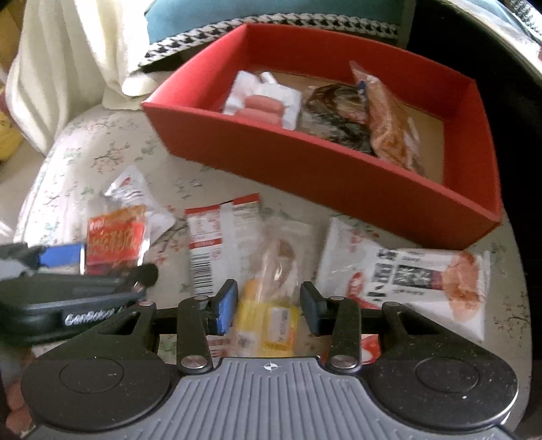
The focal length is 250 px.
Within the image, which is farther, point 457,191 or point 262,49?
point 262,49

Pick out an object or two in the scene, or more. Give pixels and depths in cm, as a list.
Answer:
- white packet (406, 274): 14.1 cm
- red box (325, 169): 14.7 cm
- orange packet (389, 132): 15.4 cm
- sausage pack (264, 102): 20.2 cm
- dark packet (338, 115): 20.9 cm

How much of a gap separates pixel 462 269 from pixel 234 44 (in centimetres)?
30.5

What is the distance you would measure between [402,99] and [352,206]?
167 millimetres

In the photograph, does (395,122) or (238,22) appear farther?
(238,22)

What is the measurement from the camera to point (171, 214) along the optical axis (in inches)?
7.62

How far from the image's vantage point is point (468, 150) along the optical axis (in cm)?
15.7

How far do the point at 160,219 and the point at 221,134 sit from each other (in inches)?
3.27

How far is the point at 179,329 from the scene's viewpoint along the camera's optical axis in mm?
71

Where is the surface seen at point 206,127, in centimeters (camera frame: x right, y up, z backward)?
(-4.3, 7.1, -16.1)

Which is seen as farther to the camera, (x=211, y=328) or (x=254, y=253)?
(x=254, y=253)

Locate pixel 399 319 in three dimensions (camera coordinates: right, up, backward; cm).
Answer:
(4.4, -3.1, -7.5)

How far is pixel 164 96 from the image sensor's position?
18.3 centimetres

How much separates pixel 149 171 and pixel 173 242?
3.27 inches

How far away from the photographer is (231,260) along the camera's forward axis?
6.58 inches

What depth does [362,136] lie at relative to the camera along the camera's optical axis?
0.617 feet

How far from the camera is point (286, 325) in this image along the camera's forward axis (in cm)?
12.7

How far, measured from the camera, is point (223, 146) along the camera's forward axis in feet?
0.570
